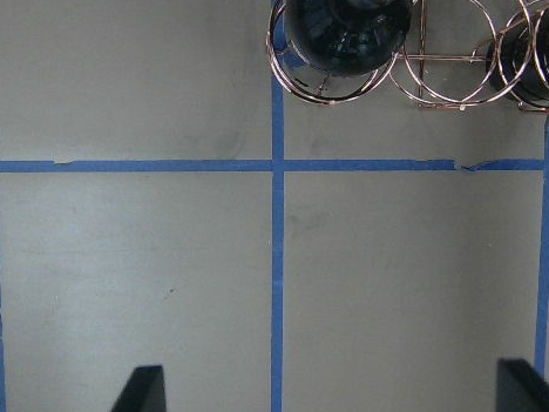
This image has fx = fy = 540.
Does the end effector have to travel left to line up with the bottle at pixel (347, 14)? Nope
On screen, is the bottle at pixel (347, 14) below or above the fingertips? Above
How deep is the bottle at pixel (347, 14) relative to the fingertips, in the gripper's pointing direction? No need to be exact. 12 cm
